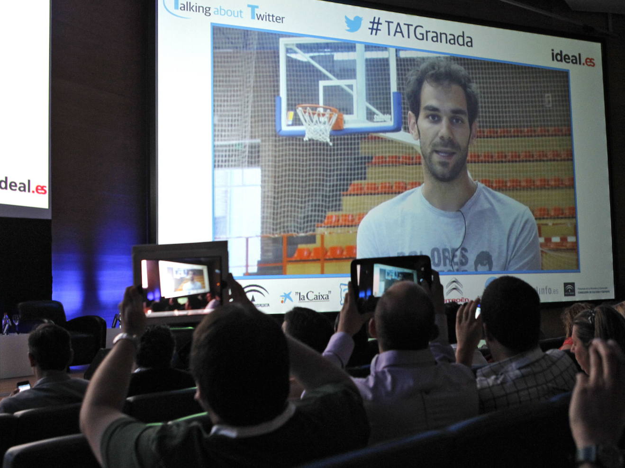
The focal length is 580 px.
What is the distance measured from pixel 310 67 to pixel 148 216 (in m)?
1.99

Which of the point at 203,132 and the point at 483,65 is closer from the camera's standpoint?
the point at 203,132

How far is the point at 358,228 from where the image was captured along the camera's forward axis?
5432 millimetres

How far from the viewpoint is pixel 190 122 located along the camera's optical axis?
4870 millimetres

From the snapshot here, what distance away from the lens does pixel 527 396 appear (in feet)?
5.08

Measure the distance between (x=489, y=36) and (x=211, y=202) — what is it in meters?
3.42

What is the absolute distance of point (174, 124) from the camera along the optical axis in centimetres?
483

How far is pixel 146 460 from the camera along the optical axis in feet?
2.91

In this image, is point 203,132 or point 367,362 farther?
point 203,132

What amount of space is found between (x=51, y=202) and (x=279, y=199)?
193 centimetres

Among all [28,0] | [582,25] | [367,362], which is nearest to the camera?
[367,362]

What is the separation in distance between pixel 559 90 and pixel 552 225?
1.49 meters

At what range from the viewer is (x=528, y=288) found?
5.53ft

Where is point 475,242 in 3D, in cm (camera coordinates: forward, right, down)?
(576, 161, 8)

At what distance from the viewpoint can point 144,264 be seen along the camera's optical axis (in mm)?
1872

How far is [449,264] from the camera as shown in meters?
5.64

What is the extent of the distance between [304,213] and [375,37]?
185 centimetres

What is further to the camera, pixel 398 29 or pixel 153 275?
pixel 398 29

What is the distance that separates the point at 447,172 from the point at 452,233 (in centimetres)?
61

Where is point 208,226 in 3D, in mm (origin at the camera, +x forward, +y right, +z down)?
(4838, -862, -59)

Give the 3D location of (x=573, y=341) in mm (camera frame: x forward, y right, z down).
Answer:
(2294, 1031, 426)

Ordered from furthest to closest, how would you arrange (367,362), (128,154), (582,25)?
(582,25)
(128,154)
(367,362)

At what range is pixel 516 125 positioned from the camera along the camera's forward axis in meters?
6.14
